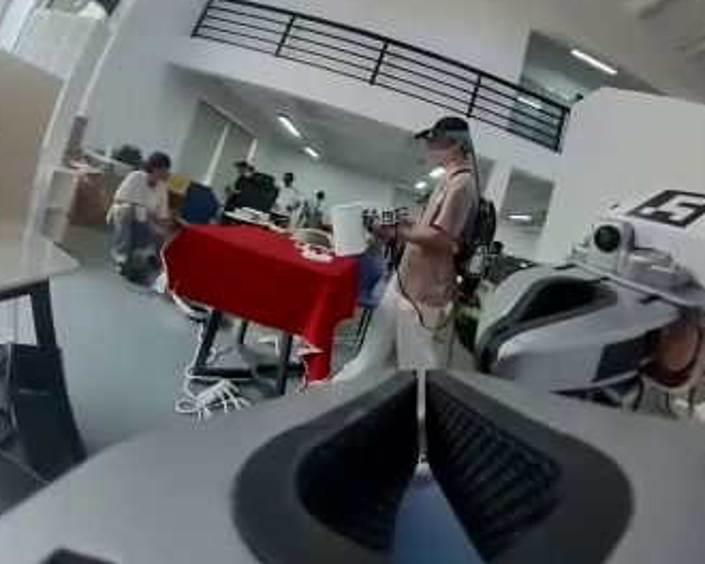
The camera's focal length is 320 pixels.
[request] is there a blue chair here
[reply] yep
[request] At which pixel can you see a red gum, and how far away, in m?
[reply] not in view
